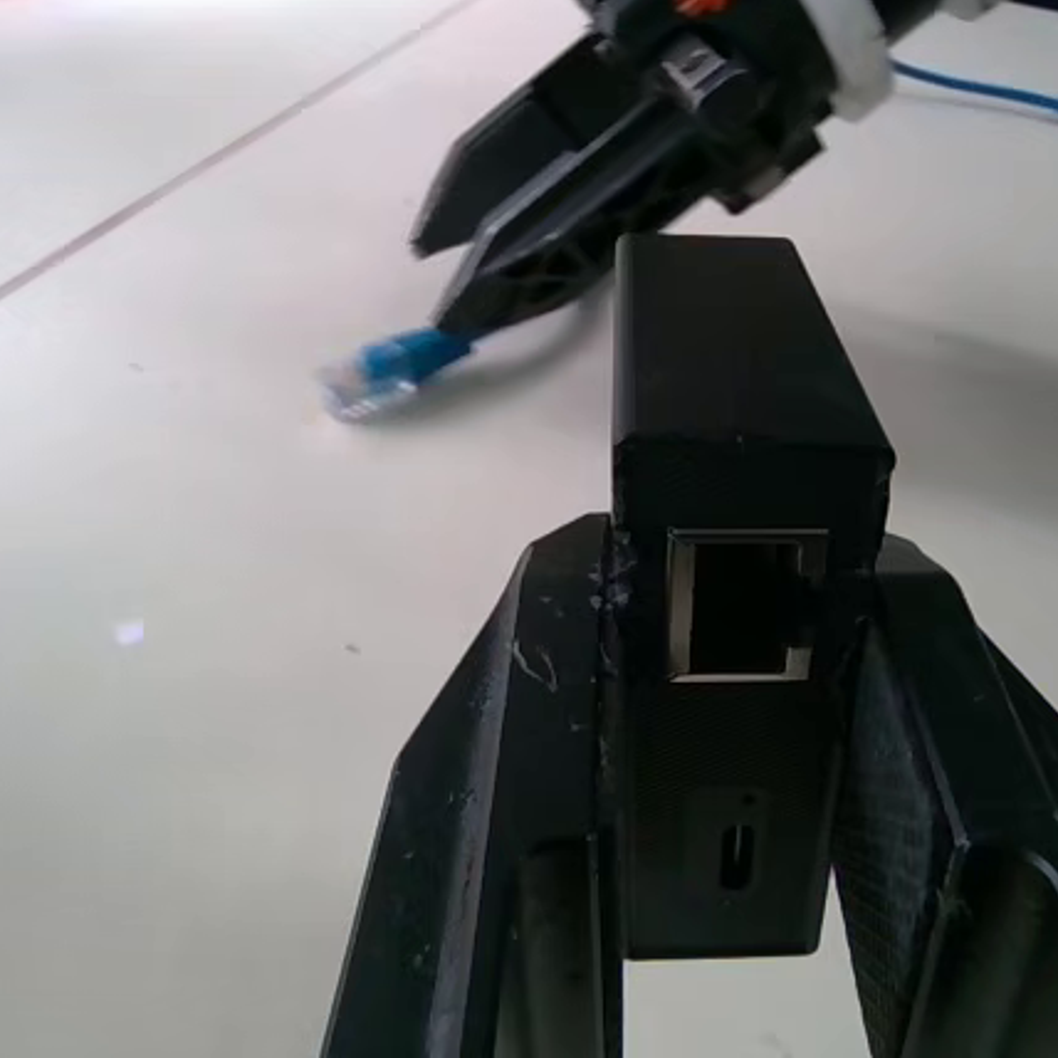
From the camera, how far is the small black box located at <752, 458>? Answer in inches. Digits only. 2.9
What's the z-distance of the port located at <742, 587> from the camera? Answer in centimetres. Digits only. 7.7
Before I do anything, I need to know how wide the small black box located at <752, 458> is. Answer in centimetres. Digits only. 2.0
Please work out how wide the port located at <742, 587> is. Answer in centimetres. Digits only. 1.1
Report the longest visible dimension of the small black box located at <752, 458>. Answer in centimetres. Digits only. 7.4
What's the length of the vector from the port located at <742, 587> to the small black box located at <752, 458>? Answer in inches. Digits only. 0.4
